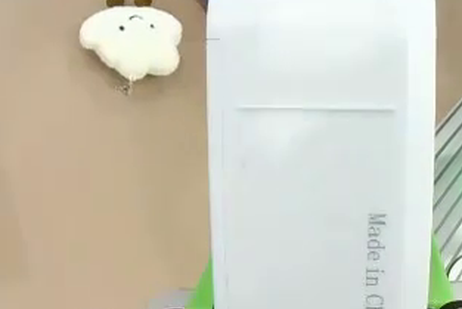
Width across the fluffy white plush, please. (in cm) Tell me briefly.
9.4 centimeters or so.
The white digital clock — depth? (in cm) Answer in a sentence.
It's 10.0 centimeters away.
